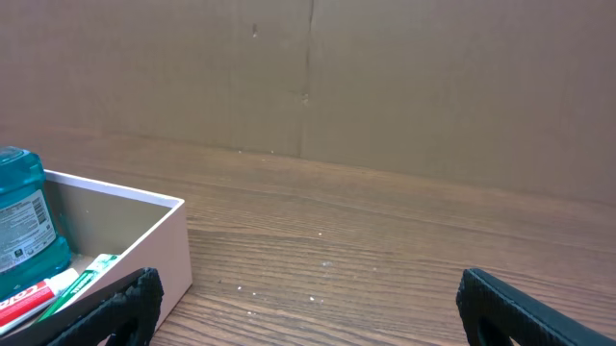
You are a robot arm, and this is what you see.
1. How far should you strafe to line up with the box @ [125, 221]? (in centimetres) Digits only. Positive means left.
+18.0
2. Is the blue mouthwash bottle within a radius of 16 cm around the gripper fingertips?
No.
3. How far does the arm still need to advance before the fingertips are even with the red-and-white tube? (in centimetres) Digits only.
12.2
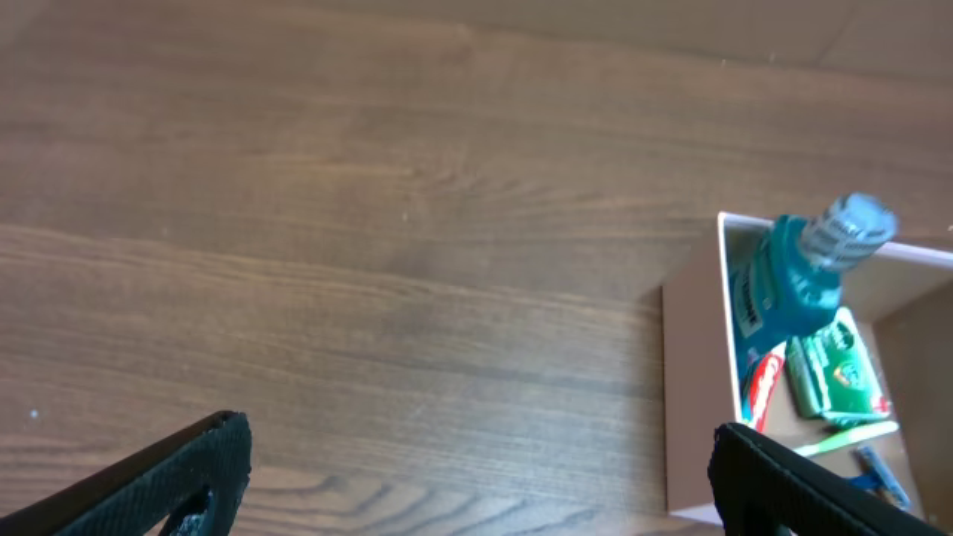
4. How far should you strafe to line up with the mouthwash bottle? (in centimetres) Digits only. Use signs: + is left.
-17.9
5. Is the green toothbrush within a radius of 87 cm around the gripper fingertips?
Yes.
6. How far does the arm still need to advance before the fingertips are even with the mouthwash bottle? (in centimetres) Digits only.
17.7
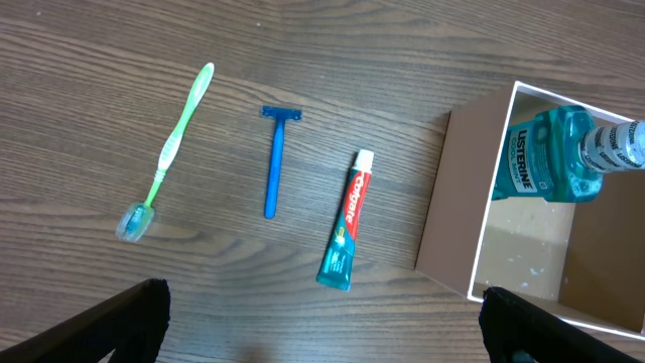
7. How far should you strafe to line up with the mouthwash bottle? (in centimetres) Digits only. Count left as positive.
-17.7
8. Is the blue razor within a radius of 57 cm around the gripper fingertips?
Yes.
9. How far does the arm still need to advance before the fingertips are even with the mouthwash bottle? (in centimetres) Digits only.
15.7
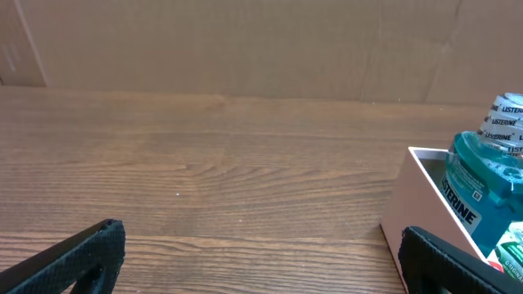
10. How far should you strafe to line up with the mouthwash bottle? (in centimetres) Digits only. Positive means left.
-15.8
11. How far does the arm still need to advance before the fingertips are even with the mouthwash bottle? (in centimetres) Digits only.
9.1
